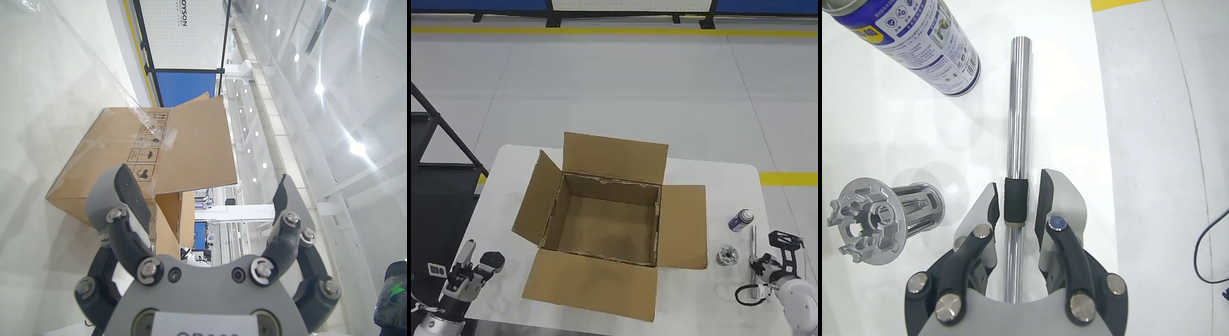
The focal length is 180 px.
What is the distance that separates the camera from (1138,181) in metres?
0.66

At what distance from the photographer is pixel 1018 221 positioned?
0.442ft

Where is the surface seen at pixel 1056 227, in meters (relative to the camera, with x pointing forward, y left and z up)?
(0.081, -0.014, -0.028)

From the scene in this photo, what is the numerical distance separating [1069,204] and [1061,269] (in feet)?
0.11

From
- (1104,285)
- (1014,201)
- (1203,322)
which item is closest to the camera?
(1104,285)

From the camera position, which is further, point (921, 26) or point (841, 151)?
point (841, 151)

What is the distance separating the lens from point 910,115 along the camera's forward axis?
166 millimetres

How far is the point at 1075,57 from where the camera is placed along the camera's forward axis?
0.472ft

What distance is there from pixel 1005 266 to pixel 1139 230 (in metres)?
0.69

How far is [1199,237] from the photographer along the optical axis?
616 millimetres

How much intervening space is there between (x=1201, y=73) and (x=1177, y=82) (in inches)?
4.01

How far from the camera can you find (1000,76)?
15.4 centimetres

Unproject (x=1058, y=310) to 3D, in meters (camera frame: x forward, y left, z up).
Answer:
(0.058, -0.011, -0.049)

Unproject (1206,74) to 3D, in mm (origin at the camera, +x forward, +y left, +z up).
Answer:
(631, -676, 351)

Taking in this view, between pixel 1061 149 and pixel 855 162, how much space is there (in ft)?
0.66

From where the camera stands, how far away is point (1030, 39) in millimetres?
149

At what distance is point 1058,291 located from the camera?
63mm

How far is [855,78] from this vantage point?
173 millimetres

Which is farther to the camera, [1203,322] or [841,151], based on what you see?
[1203,322]

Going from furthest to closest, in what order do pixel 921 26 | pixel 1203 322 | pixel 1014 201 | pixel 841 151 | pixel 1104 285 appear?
1. pixel 1203 322
2. pixel 841 151
3. pixel 1014 201
4. pixel 921 26
5. pixel 1104 285

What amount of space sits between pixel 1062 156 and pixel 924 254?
6.16 inches

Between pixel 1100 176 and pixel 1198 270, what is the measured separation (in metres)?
0.84

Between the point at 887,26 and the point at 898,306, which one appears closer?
the point at 887,26
